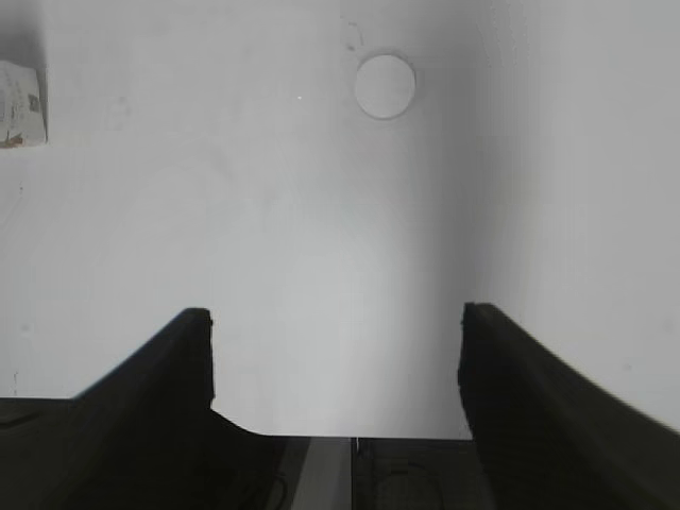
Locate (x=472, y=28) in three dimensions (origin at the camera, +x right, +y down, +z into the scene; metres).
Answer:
(0.083, -0.133, 0.337)

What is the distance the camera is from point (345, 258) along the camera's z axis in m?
0.360

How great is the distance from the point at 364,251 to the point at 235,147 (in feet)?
0.381

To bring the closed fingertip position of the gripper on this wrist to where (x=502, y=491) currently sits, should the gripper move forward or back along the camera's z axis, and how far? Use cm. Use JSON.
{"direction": "back", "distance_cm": 2.3}

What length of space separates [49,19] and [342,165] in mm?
236

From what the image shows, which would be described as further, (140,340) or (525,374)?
(140,340)

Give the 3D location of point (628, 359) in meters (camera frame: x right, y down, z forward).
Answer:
(0.185, 0.080, 0.341)

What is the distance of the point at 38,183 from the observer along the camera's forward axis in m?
0.385

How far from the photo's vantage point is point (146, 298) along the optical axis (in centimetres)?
38.2

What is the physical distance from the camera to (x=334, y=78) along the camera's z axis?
351mm

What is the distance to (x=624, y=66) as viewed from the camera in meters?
0.327

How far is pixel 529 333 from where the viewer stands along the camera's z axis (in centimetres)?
34.8

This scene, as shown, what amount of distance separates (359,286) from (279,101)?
5.45 inches

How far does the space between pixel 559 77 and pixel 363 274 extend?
179 mm

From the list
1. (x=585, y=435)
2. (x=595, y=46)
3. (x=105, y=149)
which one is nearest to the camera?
(x=585, y=435)

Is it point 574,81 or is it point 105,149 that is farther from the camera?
point 105,149

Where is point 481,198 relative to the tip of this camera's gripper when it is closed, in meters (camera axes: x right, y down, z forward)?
(0.093, -0.050, 0.223)

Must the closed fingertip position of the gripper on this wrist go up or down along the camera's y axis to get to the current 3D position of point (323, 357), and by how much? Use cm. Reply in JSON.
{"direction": "down", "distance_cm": 6.0}

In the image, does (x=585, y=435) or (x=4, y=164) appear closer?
(x=585, y=435)

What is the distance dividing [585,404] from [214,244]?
32.1 cm

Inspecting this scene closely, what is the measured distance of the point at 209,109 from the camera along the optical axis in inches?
14.38

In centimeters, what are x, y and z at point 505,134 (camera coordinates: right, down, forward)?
(10.5, -6.6, 33.9)

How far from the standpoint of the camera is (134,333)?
1.262ft

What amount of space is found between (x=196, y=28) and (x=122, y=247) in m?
0.164

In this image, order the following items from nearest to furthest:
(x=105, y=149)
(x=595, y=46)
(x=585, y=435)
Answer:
(x=585, y=435) → (x=595, y=46) → (x=105, y=149)

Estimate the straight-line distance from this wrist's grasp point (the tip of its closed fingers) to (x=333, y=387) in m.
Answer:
0.260

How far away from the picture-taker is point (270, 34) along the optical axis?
0.355m
